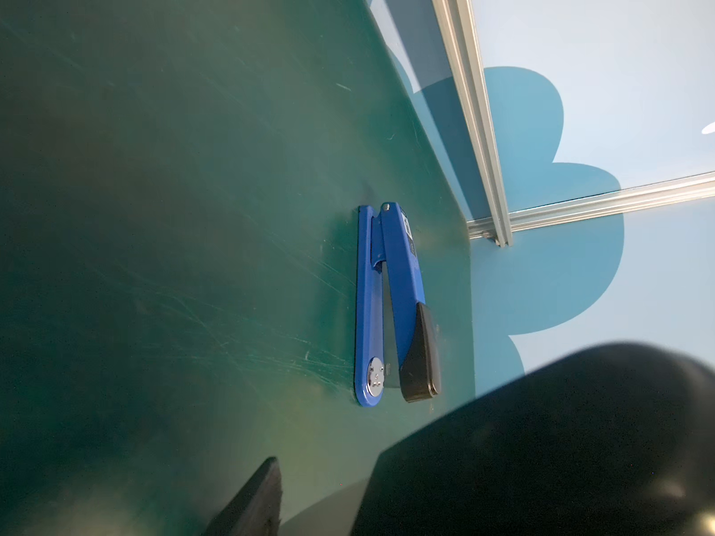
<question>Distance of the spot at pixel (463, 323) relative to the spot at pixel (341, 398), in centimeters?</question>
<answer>41 centimetres</answer>
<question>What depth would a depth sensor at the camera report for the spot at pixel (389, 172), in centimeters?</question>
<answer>32 centimetres</answer>
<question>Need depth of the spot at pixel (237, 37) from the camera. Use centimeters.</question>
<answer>16 centimetres</answer>
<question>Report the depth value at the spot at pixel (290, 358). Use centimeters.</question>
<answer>17 centimetres</answer>
